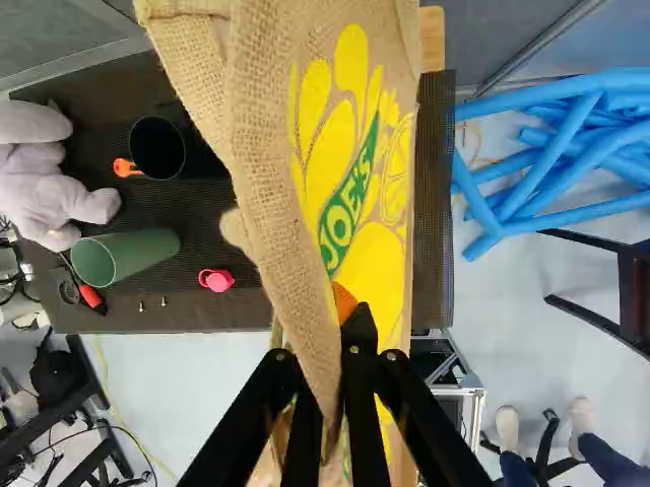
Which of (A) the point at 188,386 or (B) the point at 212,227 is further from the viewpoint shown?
(A) the point at 188,386

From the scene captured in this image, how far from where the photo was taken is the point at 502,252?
1.111 m

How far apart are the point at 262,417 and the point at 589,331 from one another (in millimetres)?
1672

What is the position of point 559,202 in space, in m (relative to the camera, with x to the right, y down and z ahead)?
(0.959, -0.219, 1.020)

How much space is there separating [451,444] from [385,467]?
0.025 metres

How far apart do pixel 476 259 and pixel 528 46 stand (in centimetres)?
78.8

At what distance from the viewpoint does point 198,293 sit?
0.587m

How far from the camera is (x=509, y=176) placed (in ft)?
3.303

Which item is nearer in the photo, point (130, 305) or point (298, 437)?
point (298, 437)

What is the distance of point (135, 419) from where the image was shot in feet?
5.325

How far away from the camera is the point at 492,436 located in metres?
1.339

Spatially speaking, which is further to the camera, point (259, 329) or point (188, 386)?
point (188, 386)

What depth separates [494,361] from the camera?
1240 millimetres

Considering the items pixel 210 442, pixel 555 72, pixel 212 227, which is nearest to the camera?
pixel 210 442

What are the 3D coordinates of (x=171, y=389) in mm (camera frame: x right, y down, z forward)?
(-1029, 857, 1521)

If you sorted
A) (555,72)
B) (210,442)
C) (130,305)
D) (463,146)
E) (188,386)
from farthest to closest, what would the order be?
(188,386), (463,146), (555,72), (130,305), (210,442)

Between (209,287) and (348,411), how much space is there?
534mm

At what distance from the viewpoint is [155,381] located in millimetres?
1521

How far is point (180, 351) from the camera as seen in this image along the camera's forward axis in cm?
144.5

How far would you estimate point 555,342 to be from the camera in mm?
1179

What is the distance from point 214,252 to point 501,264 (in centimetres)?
119.4

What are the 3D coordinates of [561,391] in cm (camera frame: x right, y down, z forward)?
(118.3, 71.8, 123.5)

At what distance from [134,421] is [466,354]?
2179 mm
